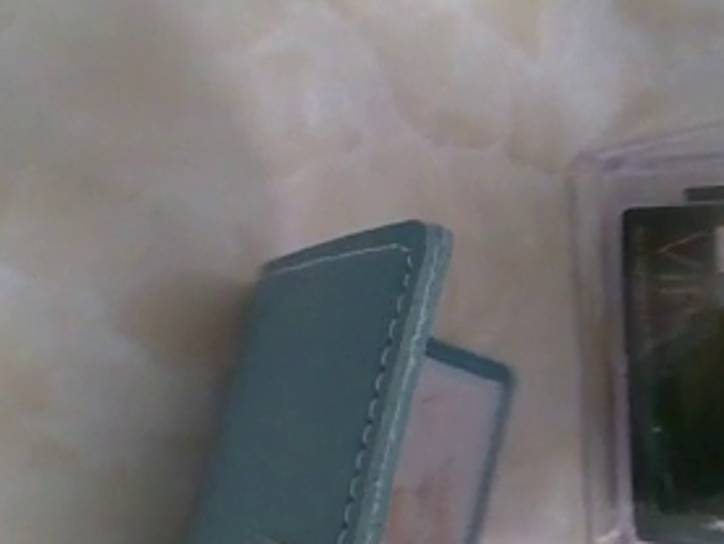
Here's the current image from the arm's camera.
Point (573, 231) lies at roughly 25.4 centimeters from the camera.
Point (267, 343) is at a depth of 15.3 centimeters.
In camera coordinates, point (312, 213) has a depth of 20.3 centimeters.
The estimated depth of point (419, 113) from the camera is 21.9 centimeters.
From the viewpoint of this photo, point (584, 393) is 26.3 centimeters away.
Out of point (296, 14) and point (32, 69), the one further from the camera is point (296, 14).
